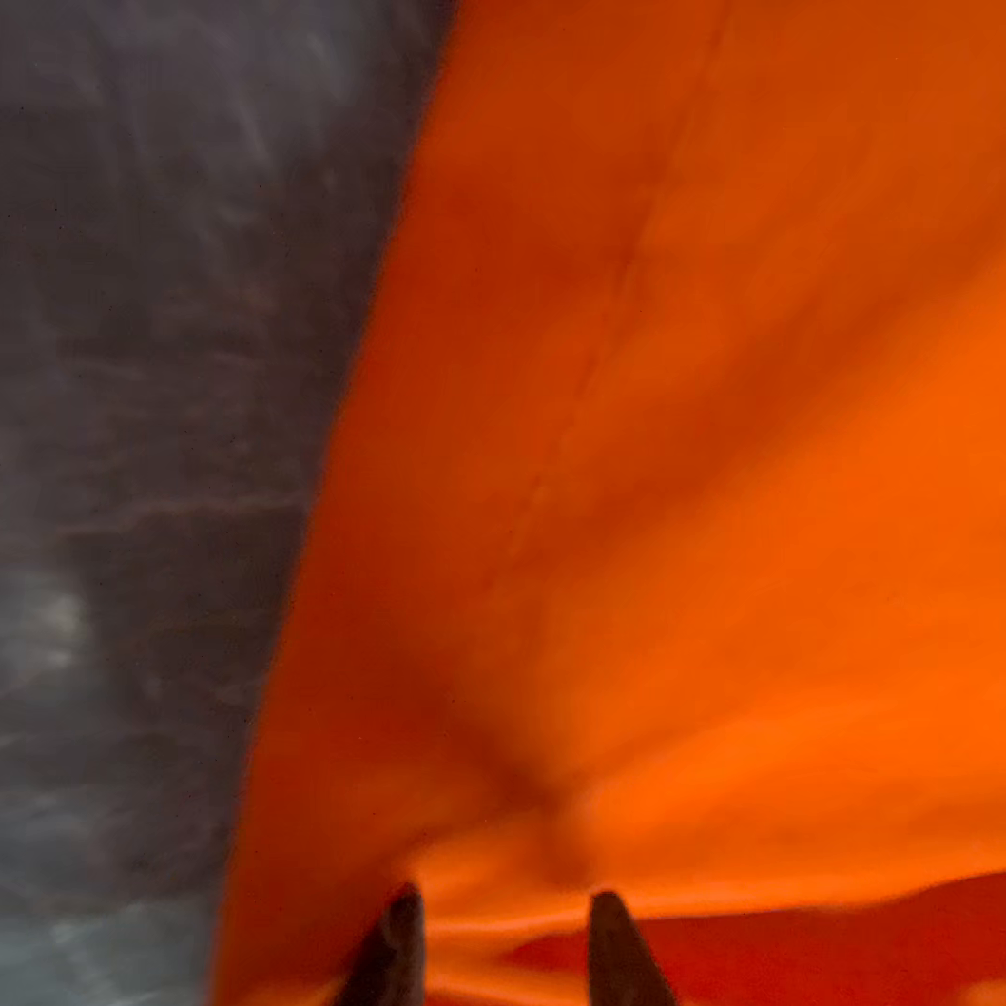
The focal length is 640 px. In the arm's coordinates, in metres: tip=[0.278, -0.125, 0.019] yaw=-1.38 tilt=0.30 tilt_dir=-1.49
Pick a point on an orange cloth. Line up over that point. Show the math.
Orange cloth: pixel (858, 600)
Going straight down, the gripper lands at: (492, 910)
Offset right in the image ~ 0.050 m
Offset up in the image ~ 0.045 m
Image right, in the arm's axes = (cos(yaw), sin(yaw)) = (cos(-1.38), sin(-1.38)) = (0.190, -0.982)
Image up, in the arm's axes = (-sin(yaw), cos(yaw)) = (0.982, 0.190)
Move = offset right * image right + offset up * image up = 0.050 * (0.190, -0.982) + 0.045 * (0.982, 0.190) = (0.054, -0.041) m
Target = tip + move = (0.278, -0.125) + (0.054, -0.041) = (0.332, -0.166) m
Distance to move = sqrt(0.054**2 + (-0.041)**2) = 0.068 m
Lined up before moving (within 0.02 m)? 0.068 >= 0.02, so no
